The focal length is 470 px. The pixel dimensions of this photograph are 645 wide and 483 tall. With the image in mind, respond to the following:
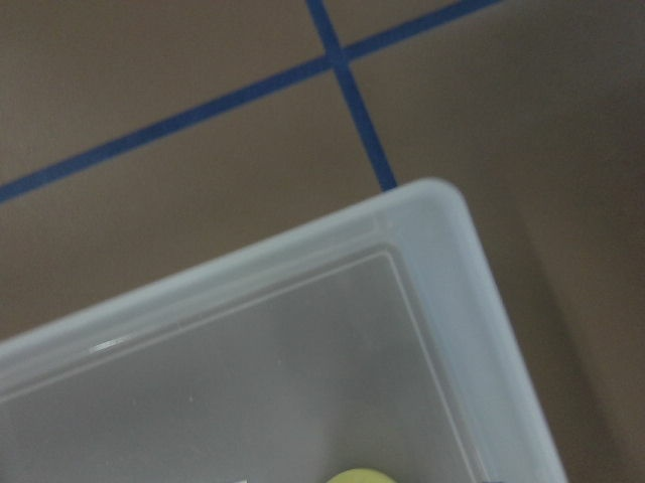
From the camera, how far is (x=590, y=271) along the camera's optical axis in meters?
0.28

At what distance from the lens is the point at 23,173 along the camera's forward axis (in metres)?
0.28

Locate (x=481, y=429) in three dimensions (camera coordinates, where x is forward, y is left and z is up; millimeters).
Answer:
(262, -88, -104)

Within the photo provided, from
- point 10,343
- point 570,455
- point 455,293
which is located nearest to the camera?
point 10,343

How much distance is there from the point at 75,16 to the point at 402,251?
24.6 centimetres

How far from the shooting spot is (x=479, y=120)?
0.28m

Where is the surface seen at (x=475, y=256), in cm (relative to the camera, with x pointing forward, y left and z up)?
(17.3, -5.6, -0.4)

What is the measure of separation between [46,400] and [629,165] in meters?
0.37

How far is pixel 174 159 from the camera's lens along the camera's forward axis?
0.28 meters

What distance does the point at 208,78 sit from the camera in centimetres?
28.5

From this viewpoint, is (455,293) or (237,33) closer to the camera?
(455,293)

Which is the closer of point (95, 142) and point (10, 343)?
point (10, 343)

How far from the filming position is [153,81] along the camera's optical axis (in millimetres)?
285

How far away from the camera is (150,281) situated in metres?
0.28

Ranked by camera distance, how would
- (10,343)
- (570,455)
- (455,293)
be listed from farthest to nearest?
(570,455), (455,293), (10,343)

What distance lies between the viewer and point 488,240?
10.90 inches

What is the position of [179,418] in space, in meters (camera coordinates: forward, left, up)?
(0.266, 0.081, -0.099)

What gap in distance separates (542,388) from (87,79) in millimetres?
326

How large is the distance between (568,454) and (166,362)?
0.23m

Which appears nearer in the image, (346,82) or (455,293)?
(455,293)

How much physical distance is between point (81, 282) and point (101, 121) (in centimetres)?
9.7

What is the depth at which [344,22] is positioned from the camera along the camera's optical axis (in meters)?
0.29
